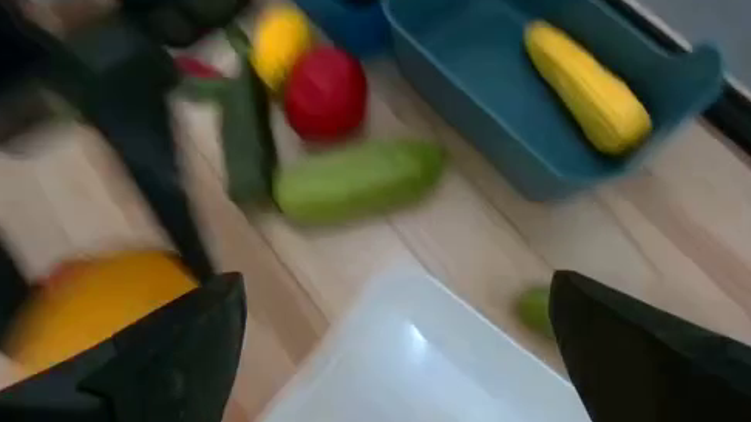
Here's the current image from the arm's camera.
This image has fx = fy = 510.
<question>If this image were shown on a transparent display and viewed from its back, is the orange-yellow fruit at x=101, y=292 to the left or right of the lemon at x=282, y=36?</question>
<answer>right</answer>
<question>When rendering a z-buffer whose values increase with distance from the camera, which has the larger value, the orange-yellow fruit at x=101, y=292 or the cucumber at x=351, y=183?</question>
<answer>the cucumber</answer>
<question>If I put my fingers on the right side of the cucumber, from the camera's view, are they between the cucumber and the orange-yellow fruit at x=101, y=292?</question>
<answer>no</answer>
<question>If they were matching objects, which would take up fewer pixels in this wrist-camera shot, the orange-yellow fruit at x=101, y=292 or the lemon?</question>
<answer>the lemon</answer>
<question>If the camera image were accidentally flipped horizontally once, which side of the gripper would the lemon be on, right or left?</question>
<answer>right</answer>
